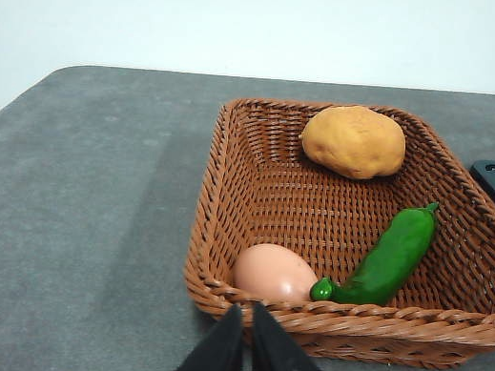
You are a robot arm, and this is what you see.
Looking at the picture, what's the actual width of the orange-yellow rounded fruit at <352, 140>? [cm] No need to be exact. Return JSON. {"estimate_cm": 6}
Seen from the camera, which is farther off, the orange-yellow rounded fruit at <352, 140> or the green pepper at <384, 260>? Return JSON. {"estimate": "orange-yellow rounded fruit"}
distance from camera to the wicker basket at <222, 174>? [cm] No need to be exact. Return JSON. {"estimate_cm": 31}
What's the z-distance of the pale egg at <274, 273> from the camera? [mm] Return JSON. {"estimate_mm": 244}
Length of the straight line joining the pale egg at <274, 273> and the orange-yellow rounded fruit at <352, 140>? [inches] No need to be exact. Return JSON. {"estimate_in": 7}
